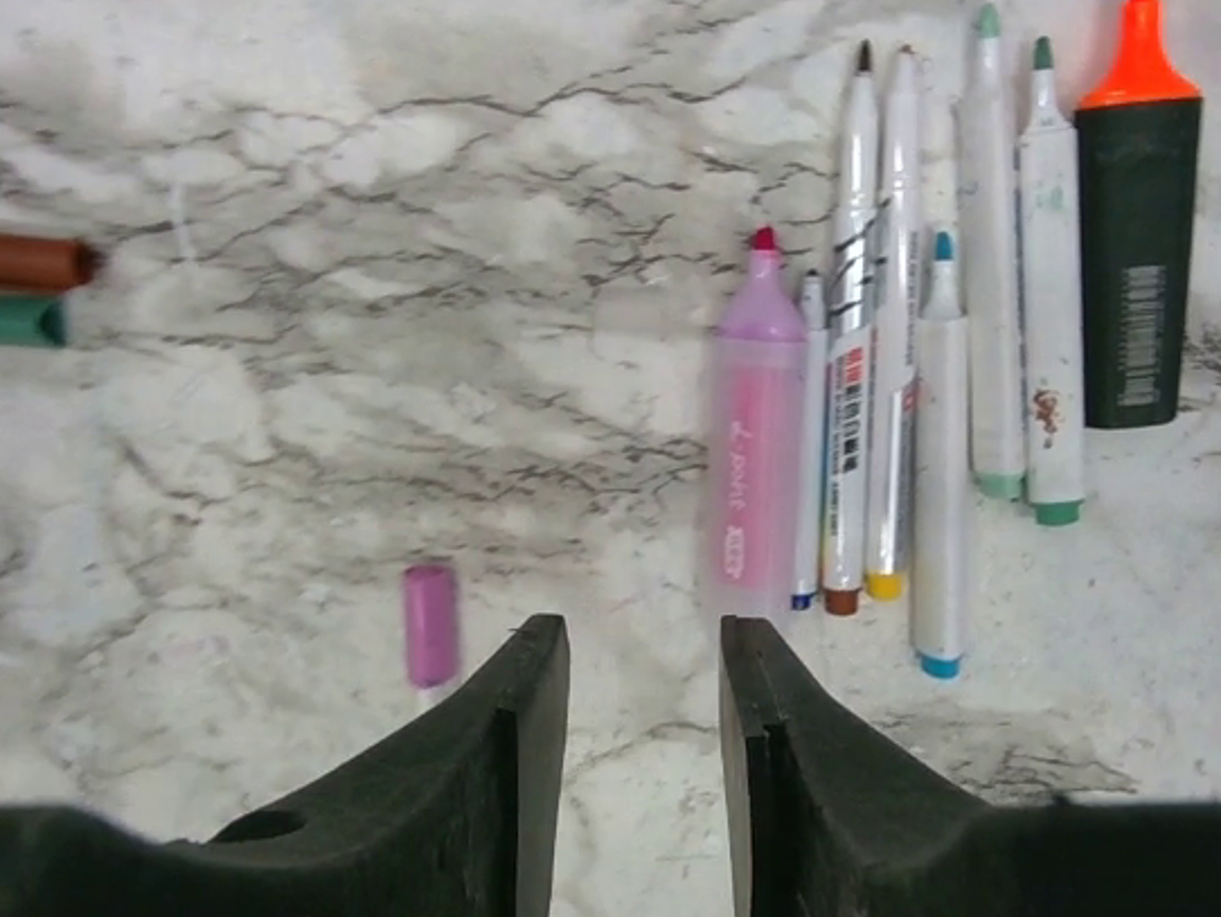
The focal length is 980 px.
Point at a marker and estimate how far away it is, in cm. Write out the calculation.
Pixel: (940, 575)
Endpoints: (938, 676), (948, 235)
Apparent span = sqrt((948 - 938)^2 + (676 - 235)^2) = 441 px
Real span ≈ 11.0 cm
Depth = focal length * real span / apparent span = 980 * 11.0 / 441 = 24.4 cm
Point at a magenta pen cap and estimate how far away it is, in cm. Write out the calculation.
Pixel: (429, 580)
Endpoints: (429, 564), (434, 685)
Apparent span = sqrt((434 - 429)^2 + (685 - 564)^2) = 121 px
Real span ≈ 3.2 cm
Depth = focal length * real span / apparent span = 980 * 3.2 / 121 = 25.9 cm
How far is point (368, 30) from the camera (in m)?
0.223
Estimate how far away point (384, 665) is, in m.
0.266
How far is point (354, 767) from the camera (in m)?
0.089
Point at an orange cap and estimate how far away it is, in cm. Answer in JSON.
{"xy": [1145, 79], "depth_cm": 21.2}
